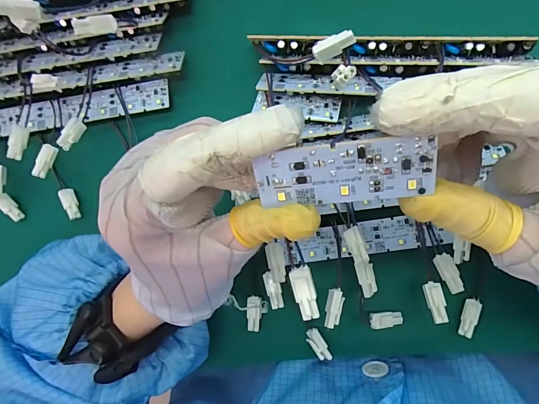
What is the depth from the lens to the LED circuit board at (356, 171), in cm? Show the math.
Edges: (254, 177), (437, 162)
True size across the view ≈ 6.6 cm
Size in the image = √((437 − 254)² + (177 − 162)²) = 184 px
Focal length ≈ 350 px
Distance from the camera = focal length × true size / size in the image = 350 × 6.6 / 184 = 12.6 cm
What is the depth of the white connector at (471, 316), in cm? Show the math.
Edges: (475, 298), (465, 337)
True size across the view ≈ 2.9 cm
Size in the image = √((475 − 465)² + (337 − 298)²) = 40 px
Distance from the camera = focal length × true size / size in the image = 350 × 2.9 / 40 = 25.4 cm
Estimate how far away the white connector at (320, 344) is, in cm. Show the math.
Edges: (308, 329), (328, 360)
True size across the view ≈ 2.8 cm
Size in the image = √((328 − 308)² + (360 − 329)²) = 37 px
Distance from the camera = focal length × true size / size in the image = 350 × 2.8 / 37 = 26.5 cm
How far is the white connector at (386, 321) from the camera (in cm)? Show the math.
Edges: (369, 322), (403, 318)
True size across the view ≈ 2.4 cm
Size in the image = √((403 − 369)² + (322 − 318)²) = 34 px
Distance from the camera = focal length × true size / size in the image = 350 × 2.4 / 34 = 24.7 cm
